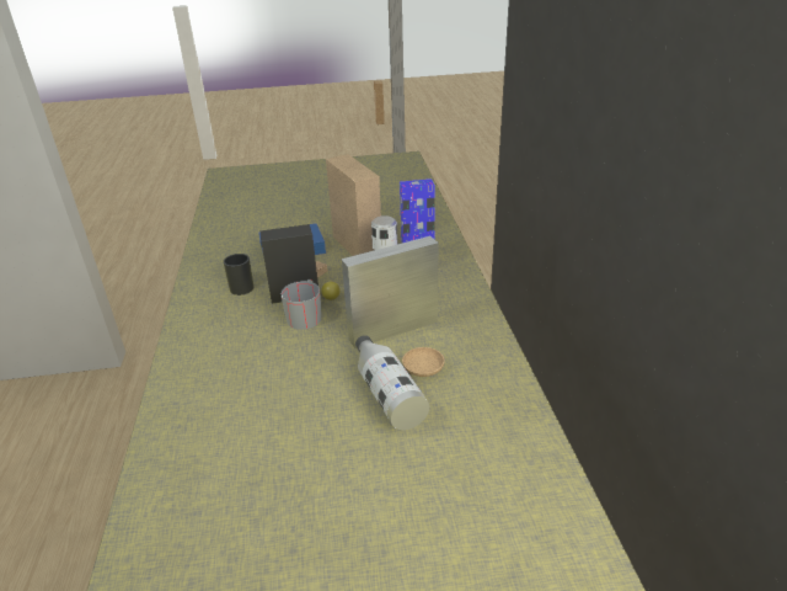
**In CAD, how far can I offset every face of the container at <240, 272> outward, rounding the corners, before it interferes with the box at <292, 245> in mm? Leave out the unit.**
40

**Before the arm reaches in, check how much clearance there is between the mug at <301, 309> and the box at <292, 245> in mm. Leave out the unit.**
9

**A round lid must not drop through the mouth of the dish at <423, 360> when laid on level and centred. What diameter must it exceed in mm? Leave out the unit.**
71

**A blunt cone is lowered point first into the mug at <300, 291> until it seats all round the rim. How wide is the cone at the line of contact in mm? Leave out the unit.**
73

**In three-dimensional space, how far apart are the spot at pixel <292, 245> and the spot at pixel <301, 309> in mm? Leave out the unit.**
139

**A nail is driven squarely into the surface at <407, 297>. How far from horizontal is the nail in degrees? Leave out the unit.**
0

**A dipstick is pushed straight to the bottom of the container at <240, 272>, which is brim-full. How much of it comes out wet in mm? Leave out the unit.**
67

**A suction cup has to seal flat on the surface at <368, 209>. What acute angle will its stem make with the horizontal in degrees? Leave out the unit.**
0

